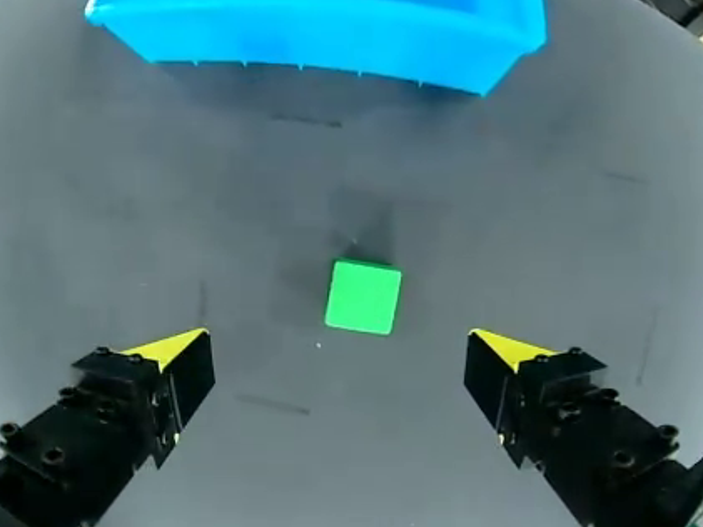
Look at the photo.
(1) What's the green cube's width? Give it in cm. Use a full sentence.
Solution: The span of the green cube from edge to edge is 3.0 cm.
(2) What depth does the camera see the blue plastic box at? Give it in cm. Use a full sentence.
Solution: The photo places the blue plastic box at a depth of 16.4 cm.
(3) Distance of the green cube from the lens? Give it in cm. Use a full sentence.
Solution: The camera sees the green cube at a depth of 15.0 cm.
